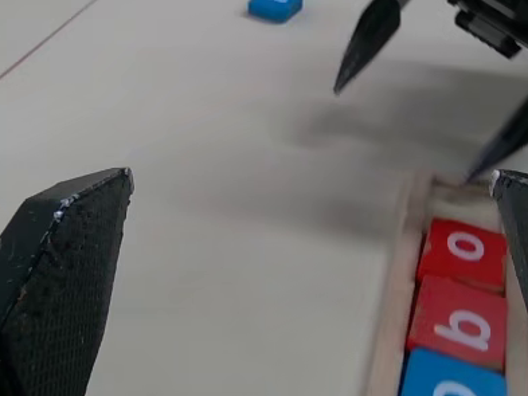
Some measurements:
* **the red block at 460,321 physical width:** 3.1cm
